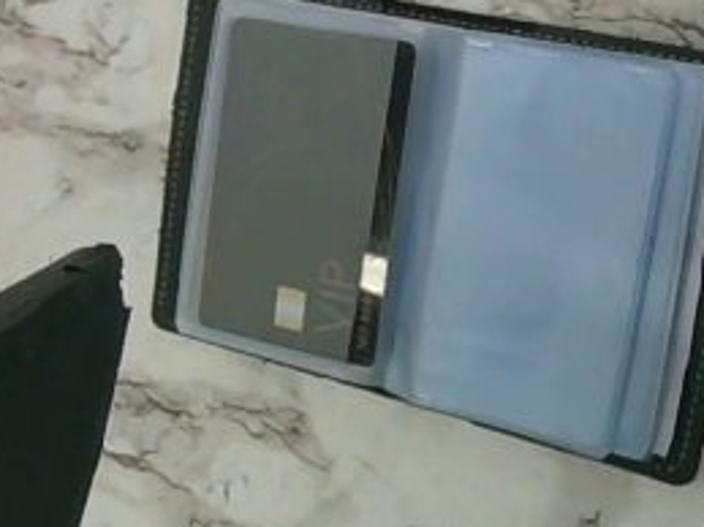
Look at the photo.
**Question:** Quick one: the point at (207, 177) nearer the lens than the point at (506, 77)? Return a boolean.
**Answer:** false

**Question:** Estimate the camera's range to the point at (58, 319). I need it in millimetres.
**Answer:** 132 mm

**Question:** Compute the depth of the point at (618, 91) in camera coordinates. I need it in millimetres.
**Answer:** 245 mm

**Question:** Estimate the true distance between the point at (667, 4) and the point at (12, 251). I need it in millimetres.
**Answer:** 218 mm

**Question:** How far off is the point at (346, 82) from whoever took this picture? I need it in millimetres.
**Answer:** 275 mm

